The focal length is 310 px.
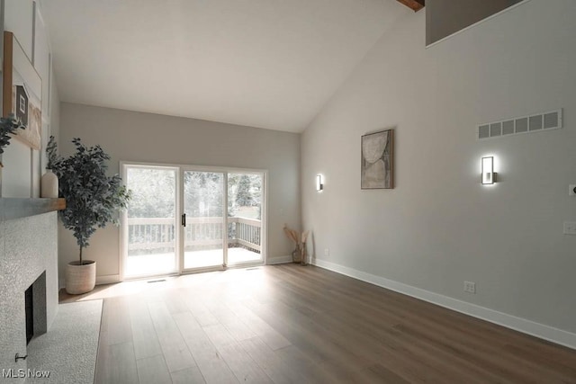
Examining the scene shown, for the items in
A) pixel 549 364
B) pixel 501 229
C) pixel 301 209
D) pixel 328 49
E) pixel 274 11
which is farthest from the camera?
pixel 301 209

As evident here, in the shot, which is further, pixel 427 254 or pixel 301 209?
pixel 301 209

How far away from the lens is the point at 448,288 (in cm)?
402

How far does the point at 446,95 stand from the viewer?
13.3 feet

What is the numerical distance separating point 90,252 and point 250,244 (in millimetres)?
2831

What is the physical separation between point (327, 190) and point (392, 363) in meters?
3.91

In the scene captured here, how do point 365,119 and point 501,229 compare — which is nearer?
point 501,229

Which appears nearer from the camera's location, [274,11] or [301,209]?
[274,11]

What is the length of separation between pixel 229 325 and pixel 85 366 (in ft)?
4.41

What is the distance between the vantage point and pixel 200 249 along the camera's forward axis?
5.93 m

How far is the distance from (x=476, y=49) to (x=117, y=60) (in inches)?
186

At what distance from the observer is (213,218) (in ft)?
19.9

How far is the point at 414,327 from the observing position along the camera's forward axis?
3.39 meters

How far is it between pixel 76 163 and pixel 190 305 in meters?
2.51

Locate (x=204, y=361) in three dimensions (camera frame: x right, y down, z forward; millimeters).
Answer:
(-718, 1459, 2697)

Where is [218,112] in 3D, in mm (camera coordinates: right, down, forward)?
(-1312, -1489, 5883)

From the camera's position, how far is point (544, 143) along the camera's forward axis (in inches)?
125

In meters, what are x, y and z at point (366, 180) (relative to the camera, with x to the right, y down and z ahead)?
(1.32, -0.20, 5.23)

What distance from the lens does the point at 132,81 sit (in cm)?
482

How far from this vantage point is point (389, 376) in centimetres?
246

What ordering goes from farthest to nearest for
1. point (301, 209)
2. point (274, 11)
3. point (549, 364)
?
1. point (301, 209)
2. point (274, 11)
3. point (549, 364)

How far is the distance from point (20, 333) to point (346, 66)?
5.43 meters

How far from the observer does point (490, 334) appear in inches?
127
